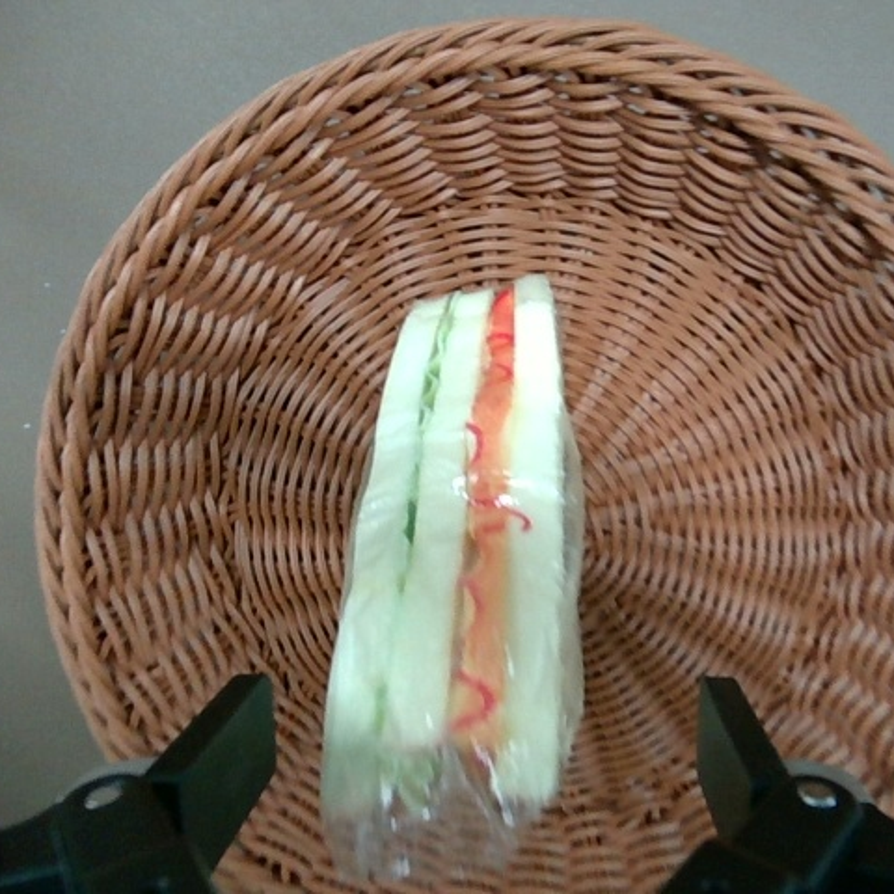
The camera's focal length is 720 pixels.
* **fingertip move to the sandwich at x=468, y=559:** 5 millimeters to the left, 30 millimeters up, 2 millimeters forward
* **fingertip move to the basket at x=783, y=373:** 92 millimeters to the right, 66 millimeters up, 90 millimeters forward
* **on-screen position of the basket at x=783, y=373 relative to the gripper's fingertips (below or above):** above
